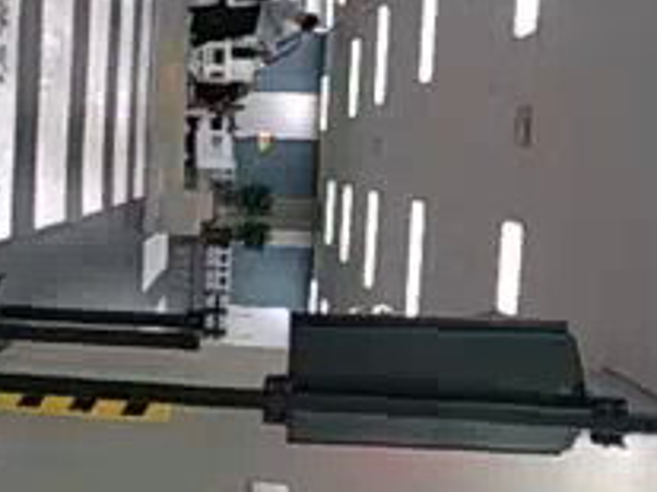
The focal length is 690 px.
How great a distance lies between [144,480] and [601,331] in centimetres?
217.8

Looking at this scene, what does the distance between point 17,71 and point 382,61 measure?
6191 millimetres

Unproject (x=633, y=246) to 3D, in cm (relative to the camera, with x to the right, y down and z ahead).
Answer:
(125.9, -1.2, 319.5)

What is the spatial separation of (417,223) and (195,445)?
4.550m

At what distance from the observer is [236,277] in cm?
1178.5

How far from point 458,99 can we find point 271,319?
7038 mm

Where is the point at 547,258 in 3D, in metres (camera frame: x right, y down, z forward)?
(1.147, 0.056, 3.996)

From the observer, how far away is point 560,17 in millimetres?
3866

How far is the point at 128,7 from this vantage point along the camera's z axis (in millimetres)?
4884

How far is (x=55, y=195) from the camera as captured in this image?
3.372m

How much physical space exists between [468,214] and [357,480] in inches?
123.32

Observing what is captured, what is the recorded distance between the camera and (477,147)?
5104 mm

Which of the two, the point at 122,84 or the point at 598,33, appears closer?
the point at 598,33

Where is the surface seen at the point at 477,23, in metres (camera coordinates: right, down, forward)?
(1.059, -1.625, 5.152)

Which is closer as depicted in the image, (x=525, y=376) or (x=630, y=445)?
(x=525, y=376)

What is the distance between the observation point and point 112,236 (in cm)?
482.3

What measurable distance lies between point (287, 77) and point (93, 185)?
26.048 feet

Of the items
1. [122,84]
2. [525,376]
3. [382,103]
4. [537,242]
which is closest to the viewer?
[525,376]

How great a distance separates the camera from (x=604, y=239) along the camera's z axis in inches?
134.70

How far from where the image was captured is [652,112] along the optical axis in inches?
119.94

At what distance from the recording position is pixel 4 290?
2.692m

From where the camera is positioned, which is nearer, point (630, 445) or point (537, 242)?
point (630, 445)

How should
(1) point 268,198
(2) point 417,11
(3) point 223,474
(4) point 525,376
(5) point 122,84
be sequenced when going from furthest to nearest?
(1) point 268,198
(2) point 417,11
(5) point 122,84
(3) point 223,474
(4) point 525,376
